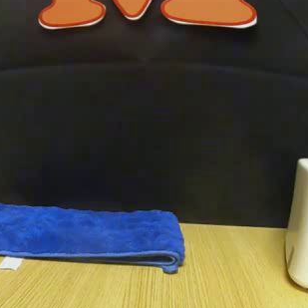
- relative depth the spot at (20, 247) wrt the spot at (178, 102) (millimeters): -112
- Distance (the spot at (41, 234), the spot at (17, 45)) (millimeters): 391
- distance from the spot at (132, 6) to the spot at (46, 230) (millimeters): 447
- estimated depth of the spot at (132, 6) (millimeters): 489
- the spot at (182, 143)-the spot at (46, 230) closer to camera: spot at (46, 230)
